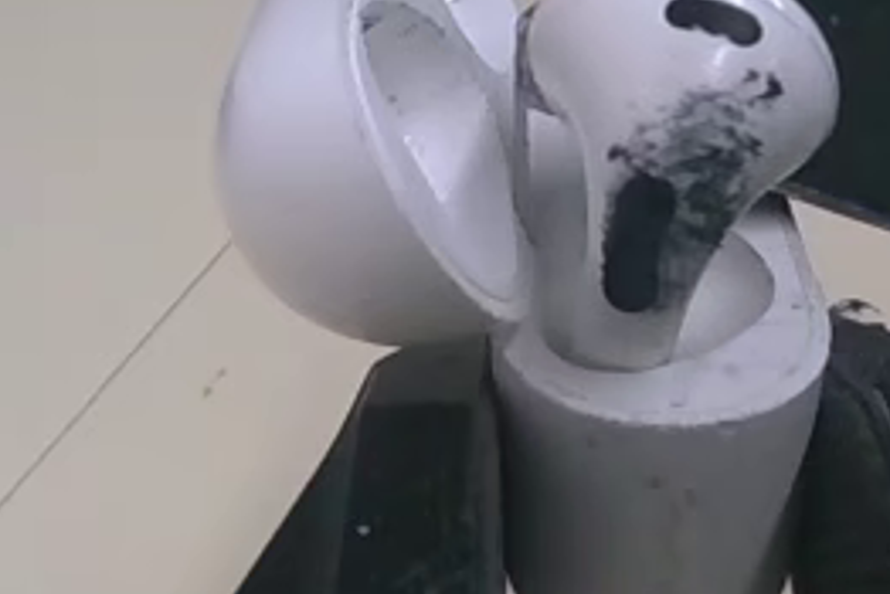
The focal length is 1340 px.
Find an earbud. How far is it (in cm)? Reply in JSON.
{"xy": [687, 76], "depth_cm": 7.0}
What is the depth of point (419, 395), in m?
0.077
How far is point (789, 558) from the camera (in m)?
0.083
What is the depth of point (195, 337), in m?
0.319
